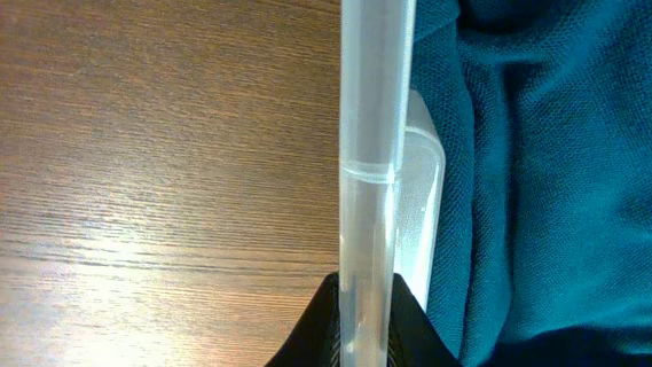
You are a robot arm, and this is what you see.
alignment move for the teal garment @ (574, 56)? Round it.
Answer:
10 cm right, 4 cm up
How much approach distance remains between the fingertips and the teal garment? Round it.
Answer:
11 cm
